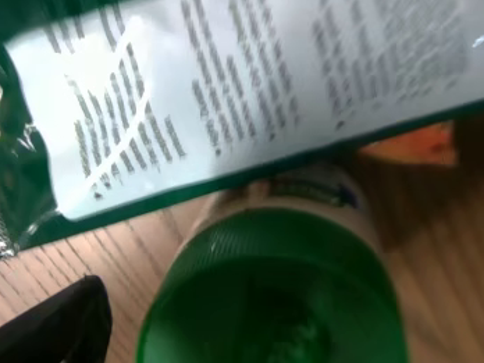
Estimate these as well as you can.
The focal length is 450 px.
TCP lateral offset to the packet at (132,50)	Left 4.3 cm
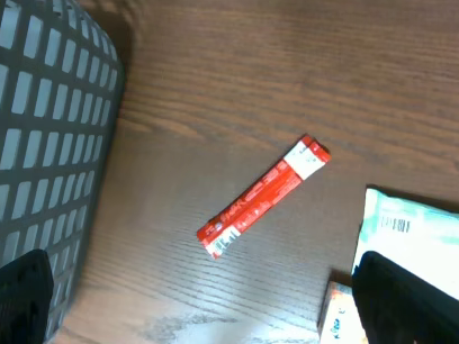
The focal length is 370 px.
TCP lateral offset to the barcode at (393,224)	Right 17.9 cm
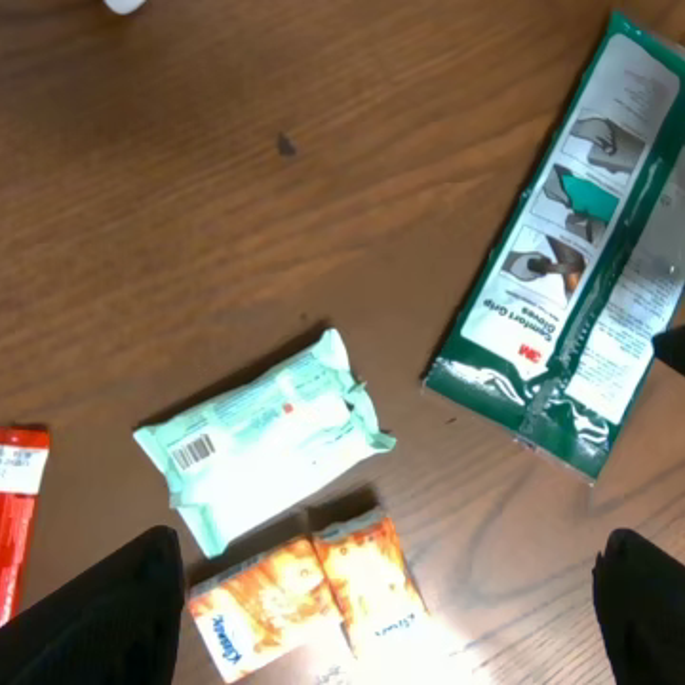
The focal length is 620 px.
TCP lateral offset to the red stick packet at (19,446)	Left 20.6 cm
